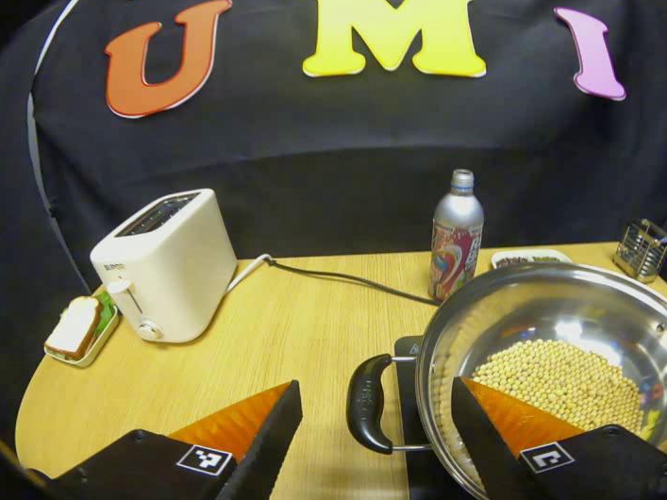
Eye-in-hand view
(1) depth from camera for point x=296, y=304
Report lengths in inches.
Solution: 15.8 inches
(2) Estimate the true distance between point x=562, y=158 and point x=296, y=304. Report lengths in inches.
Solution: 24.3 inches
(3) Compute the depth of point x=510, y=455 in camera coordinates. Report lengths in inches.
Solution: 2.4 inches
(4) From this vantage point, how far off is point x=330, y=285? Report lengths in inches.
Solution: 16.9 inches
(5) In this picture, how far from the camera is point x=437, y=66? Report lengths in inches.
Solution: 17.0 inches
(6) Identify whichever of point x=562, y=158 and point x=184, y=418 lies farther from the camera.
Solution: point x=562, y=158
